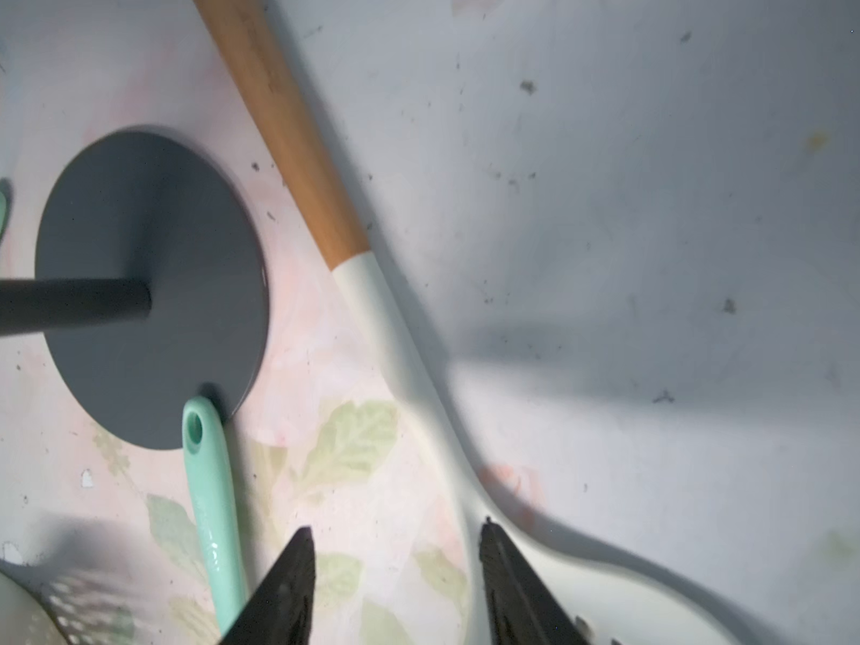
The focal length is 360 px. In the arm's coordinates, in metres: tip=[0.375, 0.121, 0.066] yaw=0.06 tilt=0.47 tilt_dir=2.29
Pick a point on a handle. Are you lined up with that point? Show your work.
Handle: pixel (207, 462)
Going straight down, the gripper lands at: (427, 463)
Offset right in the image ≈ -0.097 m
Offset up in the image ≈ -0.009 m
Image right, in the arm's axes = (cos(yaw), sin(yaw)) = (cos(0.06), sin(0.06)) = (0.998, 0.060)
Image up, in the arm's axes = (-sin(yaw), cos(yaw)) = (-0.060, 0.998)
Move = offset right · image right + offset up · image up = -0.097 · (0.998, 0.060) + (-0.009) · (-0.060, 0.998) = (-0.096, -0.015) m
New position = tip + move = (0.375, 0.121) + (-0.096, -0.015) = (0.279, 0.106) m
Length of the move = √((-0.096)² + (-0.015)²) = 0.097 m
Lined up (within 0.02 m)? 0.097 ≥ 0.02, so no
